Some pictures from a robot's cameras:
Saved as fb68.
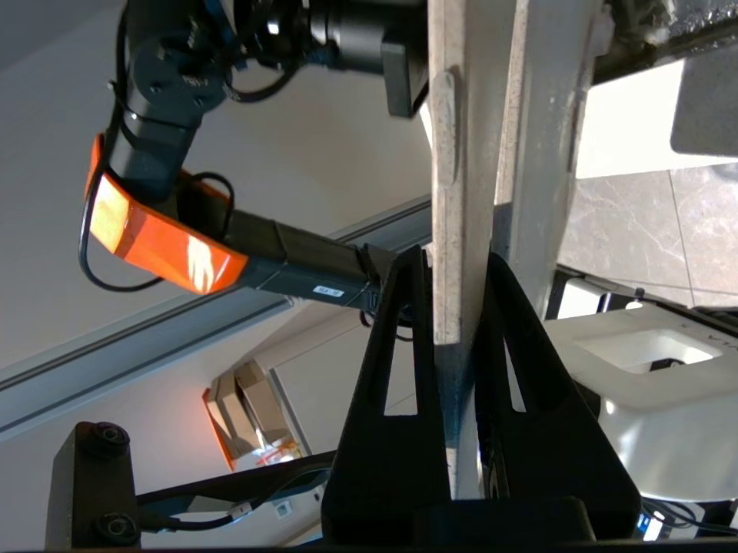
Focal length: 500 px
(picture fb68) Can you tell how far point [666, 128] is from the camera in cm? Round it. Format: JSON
{"value_cm": 46}
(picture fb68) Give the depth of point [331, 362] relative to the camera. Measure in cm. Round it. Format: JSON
{"value_cm": 229}
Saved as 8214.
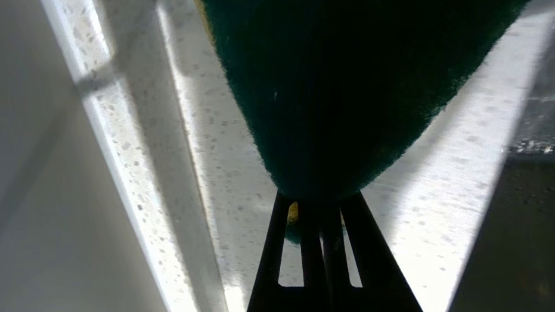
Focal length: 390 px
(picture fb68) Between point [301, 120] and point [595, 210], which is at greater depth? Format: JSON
{"value": "point [595, 210]"}
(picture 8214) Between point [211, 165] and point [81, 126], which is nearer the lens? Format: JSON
{"value": "point [81, 126]"}
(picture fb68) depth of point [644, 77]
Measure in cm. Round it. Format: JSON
{"value_cm": 47}
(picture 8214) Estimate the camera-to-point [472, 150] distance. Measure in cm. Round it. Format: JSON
{"value_cm": 18}
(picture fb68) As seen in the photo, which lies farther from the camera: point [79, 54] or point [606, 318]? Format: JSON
{"value": "point [79, 54]"}
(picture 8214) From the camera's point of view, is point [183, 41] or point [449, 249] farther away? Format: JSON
{"value": "point [449, 249]"}
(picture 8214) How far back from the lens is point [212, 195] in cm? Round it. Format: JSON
{"value_cm": 21}
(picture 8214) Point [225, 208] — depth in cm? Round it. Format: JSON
{"value_cm": 22}
